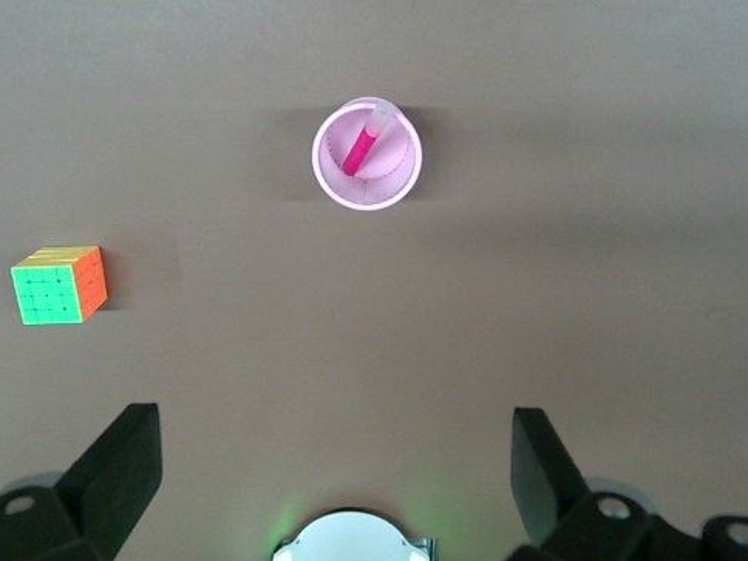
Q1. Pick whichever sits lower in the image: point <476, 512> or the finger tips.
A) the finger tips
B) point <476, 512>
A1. B

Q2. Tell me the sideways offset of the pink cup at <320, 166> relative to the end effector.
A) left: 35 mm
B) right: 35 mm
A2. A

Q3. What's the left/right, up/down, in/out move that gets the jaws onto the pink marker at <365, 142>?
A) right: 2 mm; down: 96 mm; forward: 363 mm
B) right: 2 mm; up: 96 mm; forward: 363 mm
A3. B

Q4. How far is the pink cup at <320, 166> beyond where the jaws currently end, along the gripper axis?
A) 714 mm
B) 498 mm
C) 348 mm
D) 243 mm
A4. C

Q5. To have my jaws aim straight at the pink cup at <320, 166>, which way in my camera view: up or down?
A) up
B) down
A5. A

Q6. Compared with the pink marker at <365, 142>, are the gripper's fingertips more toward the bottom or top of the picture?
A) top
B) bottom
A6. B

